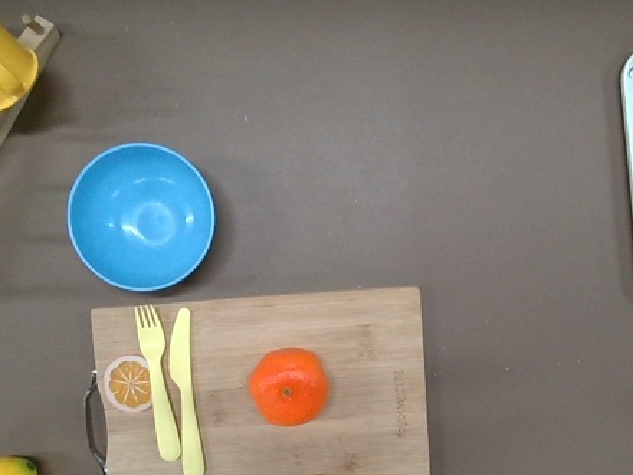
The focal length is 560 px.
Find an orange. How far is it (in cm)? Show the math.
Position in the image: (288, 383)
Opposite edges: (272, 351), (307, 420)
Size in the image = √((307 - 272)² + (420 - 351)²) = 77 px
True size ≈ 7.2 cm
Depth = focal length × true size / size in the image = 560 × 7.2 / 77 = 52.4 cm
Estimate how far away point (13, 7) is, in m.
0.542
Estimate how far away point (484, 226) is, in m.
0.566
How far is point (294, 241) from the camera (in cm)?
56.4
